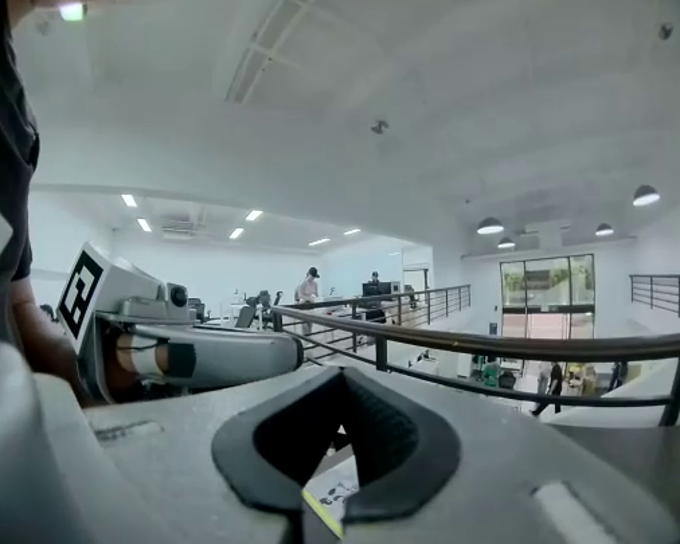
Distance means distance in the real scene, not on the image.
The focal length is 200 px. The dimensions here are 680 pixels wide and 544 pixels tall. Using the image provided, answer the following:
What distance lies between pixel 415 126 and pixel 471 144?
3.581ft

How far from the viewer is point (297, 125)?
7.300ft

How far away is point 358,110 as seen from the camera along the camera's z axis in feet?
7.321

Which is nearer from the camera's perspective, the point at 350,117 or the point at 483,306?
the point at 350,117

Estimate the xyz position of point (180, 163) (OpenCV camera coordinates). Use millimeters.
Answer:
(-1558, -1038, 1533)

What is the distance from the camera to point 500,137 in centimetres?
237.0

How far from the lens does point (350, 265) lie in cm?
523.9

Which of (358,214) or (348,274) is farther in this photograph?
(348,274)

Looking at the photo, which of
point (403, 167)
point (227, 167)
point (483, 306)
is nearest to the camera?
point (227, 167)

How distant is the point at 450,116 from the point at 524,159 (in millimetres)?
1933

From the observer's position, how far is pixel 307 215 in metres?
2.483

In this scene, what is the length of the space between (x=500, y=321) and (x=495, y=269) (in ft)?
5.326

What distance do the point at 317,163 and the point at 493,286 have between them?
605.9cm

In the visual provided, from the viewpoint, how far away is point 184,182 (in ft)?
5.213

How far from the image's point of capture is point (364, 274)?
16.722 ft

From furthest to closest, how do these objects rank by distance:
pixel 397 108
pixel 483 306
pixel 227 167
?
pixel 483 306, pixel 397 108, pixel 227 167

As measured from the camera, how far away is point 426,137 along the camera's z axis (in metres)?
2.656

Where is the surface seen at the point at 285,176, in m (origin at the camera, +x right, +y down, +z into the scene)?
(-0.656, -1.135, 2.238)

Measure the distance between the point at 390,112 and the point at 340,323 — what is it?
9.012 feet

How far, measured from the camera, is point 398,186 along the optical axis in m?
3.496

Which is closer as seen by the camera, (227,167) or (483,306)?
(227,167)

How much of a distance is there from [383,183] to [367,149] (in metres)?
0.627

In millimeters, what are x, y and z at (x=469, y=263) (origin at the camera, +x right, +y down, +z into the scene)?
(4025, -226, 5636)
